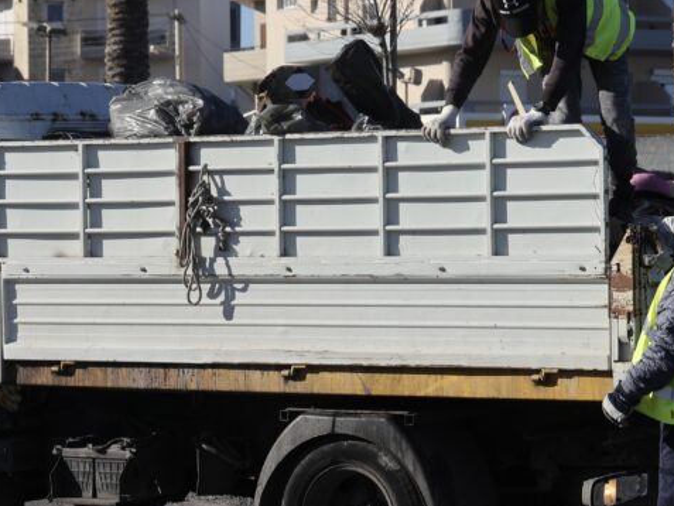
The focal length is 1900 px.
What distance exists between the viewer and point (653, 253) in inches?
300

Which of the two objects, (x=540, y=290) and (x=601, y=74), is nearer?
(x=540, y=290)

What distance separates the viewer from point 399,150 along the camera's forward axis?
26.9 feet

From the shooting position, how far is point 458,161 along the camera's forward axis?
8.02 meters

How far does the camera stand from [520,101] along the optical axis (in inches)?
322

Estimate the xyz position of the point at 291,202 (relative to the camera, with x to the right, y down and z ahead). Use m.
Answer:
(-0.20, -0.22, 8.50)

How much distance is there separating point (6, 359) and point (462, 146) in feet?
8.99

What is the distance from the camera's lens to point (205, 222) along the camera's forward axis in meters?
8.67

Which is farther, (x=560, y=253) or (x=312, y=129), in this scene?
(x=312, y=129)

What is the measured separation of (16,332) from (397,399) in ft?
6.77

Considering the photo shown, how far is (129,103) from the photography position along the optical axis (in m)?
9.58

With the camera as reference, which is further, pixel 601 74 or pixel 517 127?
pixel 601 74

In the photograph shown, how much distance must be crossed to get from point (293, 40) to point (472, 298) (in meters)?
58.2

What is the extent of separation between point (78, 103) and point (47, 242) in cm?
147

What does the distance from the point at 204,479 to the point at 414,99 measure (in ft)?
185

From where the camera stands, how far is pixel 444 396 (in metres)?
8.09

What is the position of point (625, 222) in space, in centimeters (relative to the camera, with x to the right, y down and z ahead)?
(118, -12, 776)

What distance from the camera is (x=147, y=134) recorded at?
936 centimetres

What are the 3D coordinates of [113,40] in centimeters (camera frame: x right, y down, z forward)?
(-325, -310, 2776)

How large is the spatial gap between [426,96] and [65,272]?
5510cm

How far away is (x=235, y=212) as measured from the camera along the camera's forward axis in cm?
862
